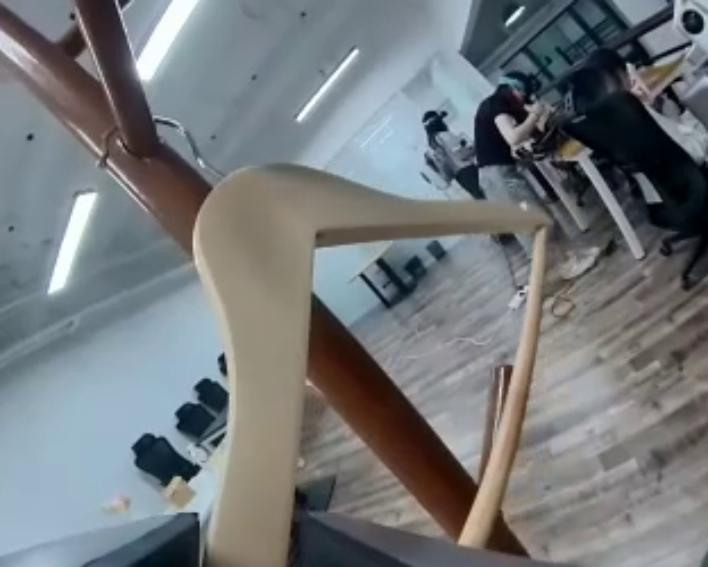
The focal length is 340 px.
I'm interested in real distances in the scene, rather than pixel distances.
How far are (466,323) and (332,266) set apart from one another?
127.01 inches

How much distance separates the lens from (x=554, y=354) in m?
1.882

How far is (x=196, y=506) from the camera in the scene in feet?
4.300

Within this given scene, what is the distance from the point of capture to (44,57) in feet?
0.443

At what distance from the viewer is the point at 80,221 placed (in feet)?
7.199

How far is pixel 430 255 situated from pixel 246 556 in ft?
19.490

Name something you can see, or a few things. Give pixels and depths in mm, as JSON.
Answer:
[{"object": "rack", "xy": [373, 418], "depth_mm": 167}]

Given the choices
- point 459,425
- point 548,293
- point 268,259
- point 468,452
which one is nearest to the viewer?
point 268,259

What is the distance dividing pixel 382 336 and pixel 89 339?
3.798 metres

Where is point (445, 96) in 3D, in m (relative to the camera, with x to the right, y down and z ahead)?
(1.437, -2.731, 5.073)

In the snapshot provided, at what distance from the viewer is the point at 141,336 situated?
13.339ft

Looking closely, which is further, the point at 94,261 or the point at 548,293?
the point at 94,261

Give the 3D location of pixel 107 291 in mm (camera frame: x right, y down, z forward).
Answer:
(-3202, -3, 3763)

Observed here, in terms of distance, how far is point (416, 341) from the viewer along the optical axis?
138.59 inches

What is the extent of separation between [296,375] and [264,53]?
16.771 feet

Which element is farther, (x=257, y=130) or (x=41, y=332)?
(x=257, y=130)

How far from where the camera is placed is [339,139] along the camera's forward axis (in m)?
5.610

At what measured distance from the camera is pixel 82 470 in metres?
2.426
